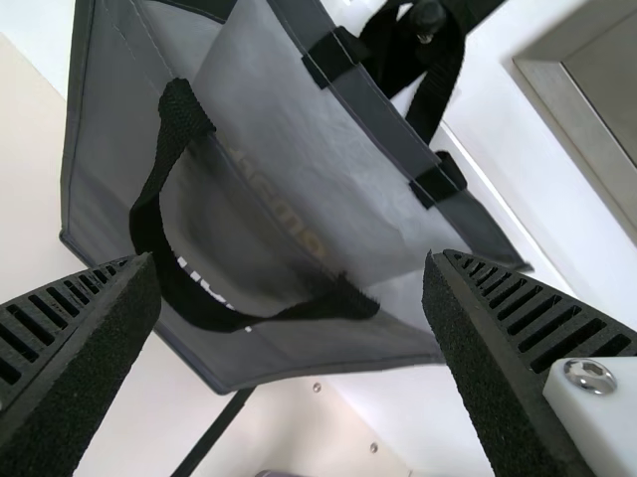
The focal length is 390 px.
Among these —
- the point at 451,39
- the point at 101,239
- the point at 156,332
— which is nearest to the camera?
the point at 451,39

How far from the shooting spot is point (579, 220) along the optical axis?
0.449 m

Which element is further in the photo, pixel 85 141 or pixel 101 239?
pixel 101 239

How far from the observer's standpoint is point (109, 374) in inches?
3.34

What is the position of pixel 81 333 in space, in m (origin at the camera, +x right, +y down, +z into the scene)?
(-0.047, 0.019, 0.077)

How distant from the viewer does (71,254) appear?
47.6 cm

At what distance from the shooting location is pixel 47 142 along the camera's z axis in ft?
1.667

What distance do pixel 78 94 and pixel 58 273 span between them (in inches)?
11.36

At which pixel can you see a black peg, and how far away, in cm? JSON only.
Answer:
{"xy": [428, 18], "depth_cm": 24.5}

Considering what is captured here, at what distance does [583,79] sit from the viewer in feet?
1.187

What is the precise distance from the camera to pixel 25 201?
46.9cm

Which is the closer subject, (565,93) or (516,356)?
(516,356)

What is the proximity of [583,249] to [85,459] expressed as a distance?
614 millimetres

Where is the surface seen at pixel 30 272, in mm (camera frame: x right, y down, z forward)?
(-333, 40, 445)

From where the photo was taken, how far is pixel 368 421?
0.623m

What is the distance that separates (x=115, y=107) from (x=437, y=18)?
210 mm

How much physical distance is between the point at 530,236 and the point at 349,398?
358mm

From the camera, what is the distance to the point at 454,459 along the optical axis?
1.832 feet
